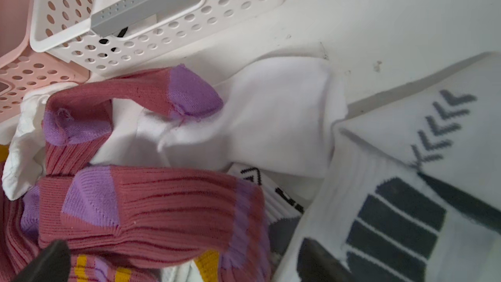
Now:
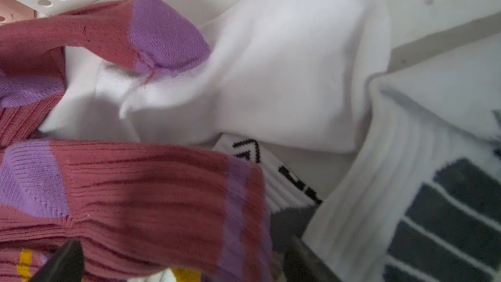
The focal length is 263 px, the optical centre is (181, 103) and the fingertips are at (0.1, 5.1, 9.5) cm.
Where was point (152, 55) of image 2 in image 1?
[182, 106]
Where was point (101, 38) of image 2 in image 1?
[148, 95]
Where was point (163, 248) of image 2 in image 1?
[191, 237]
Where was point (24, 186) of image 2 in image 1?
[89, 200]
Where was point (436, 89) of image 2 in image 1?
[376, 130]
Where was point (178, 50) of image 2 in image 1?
[201, 103]
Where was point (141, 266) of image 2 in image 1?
[175, 253]
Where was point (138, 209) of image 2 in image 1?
[174, 213]
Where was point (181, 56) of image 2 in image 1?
[203, 107]
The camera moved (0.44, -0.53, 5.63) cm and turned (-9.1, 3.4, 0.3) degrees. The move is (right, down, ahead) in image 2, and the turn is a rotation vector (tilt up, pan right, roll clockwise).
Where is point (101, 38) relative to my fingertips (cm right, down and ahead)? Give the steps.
Match in image 1: (148, 95)
Lens distortion: small
Corrected for the turn = (148, 95) rotated by (9.1, -3.4, -0.3) degrees = (131, 53)
Disparity in x = 131 − 101 = 30 px
Pixels from centre = 131 − 181 = -50 px
Depth = (focal length × move right − pixels from centre × move ahead) ÷ disparity = (263 × 0.44 − (-50) × 5.63) ÷ 30 = (115.72 − (-281.5)) ÷ 30 = 397.22 ÷ 30 = 13.2 cm
Right of the camera ≈ -4.1 cm
Down from the camera ≈ -3.1 cm
Offset = (right, down, depth) − fingertips = (-4.1, -3.1, 13.2) − (0.1, 5.1, 9.5) = (-4.2, -8.2, 3.7) cm
Would closing now pinch that exact spot? no
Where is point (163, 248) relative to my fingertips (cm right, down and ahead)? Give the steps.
Match in image 1: (191, 237)
Lens distortion: small
Corrected for the turn = (191, 237) rotated by (9.1, -3.4, -0.3) degrees = (176, 188)
Disparity in y = 188 − 248 = -60 px
Pixels from centre = 188 − 103 = 85 px
Depth = (focal length × move down − pixels from centre × move ahead) ÷ disparity = (263 × (-0.53) − 85 × 5.63) ÷ (-60) = (-139.39 − 478.55) ÷ (-60) = -617.94 ÷ (-60) = 10.3 cm
Right of the camera ≈ -0.7 cm
Down from the camera ≈ 5.3 cm
Offset = (right, down, depth) − fingertips = (-0.7, 5.3, 10.3) − (0.1, 5.1, 9.5) = (-0.8, 0.2, 0.8) cm
Would closing now pinch that exact spot? maybe
